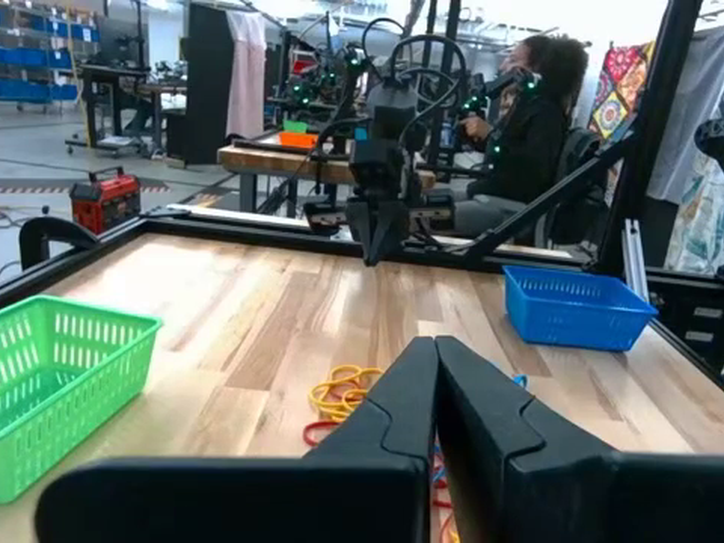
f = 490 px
the spot at (x=498, y=320) observed depth (centimeters) = 60
sensor-to-spot at (x=186, y=122) distance (centimeters) = 553
nearer the camera, the spot at (x=249, y=418) or the spot at (x=637, y=317) = spot at (x=249, y=418)
direct distance the spot at (x=703, y=210)–the spot at (x=525, y=261) (centimeters) = 278
